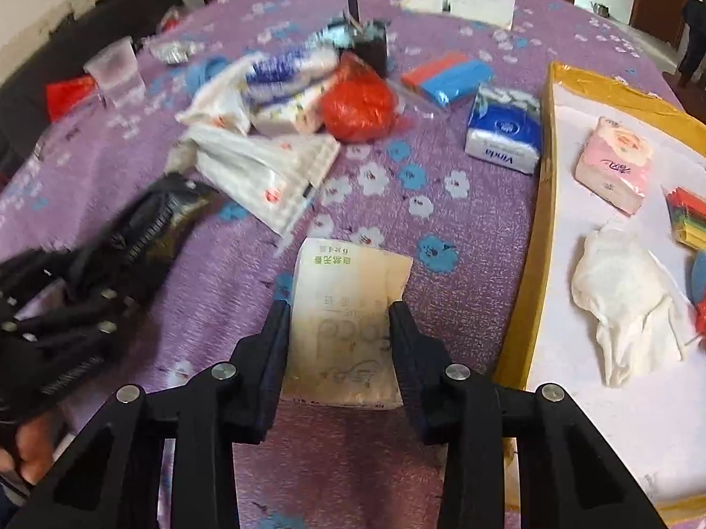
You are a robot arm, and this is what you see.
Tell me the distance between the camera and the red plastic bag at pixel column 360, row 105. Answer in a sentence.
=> The range from the camera to the red plastic bag at pixel column 360, row 105 is 21.5 centimeters.
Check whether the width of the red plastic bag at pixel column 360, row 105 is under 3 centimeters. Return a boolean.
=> False
